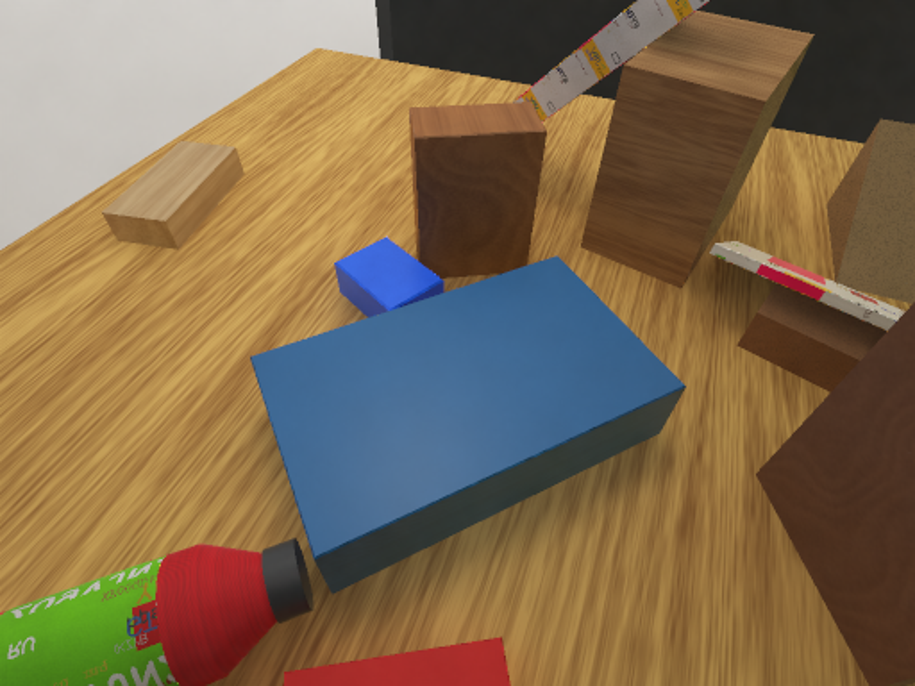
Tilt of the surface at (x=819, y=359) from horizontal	90°
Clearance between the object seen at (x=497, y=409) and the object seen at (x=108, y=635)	5 mm
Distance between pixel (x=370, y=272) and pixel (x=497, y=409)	142 mm
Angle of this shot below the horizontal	48°
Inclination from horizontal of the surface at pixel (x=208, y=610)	35°
